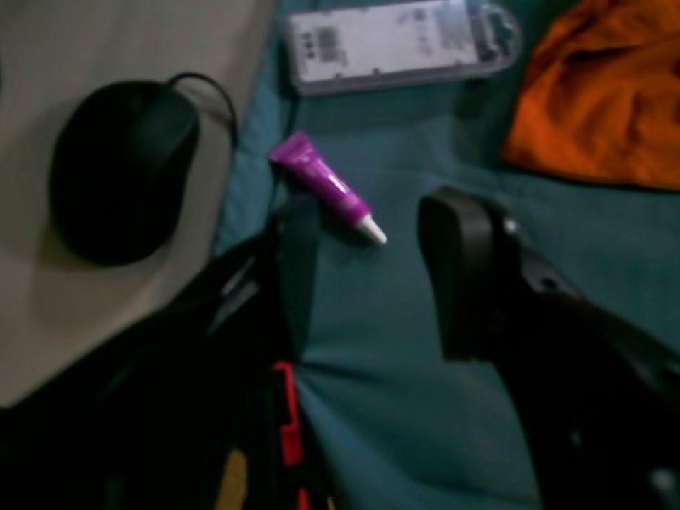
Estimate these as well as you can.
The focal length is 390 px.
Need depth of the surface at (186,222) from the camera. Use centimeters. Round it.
It's roughly 23cm from the lens.

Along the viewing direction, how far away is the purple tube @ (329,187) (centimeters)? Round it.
That's 22cm.

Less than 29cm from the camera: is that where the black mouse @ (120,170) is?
yes

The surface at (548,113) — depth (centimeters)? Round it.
That's 23cm.

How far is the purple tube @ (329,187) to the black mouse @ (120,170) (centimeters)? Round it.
Estimated: 10cm.

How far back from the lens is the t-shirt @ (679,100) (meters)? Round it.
It's roughly 0.22m from the lens.

